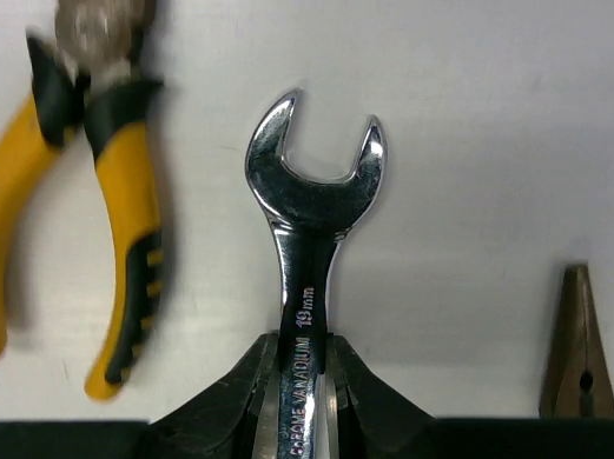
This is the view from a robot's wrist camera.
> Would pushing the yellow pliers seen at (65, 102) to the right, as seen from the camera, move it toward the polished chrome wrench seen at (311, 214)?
yes
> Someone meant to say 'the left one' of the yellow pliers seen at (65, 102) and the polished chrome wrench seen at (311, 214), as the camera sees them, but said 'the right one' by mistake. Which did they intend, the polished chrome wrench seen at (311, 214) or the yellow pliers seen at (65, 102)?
the yellow pliers
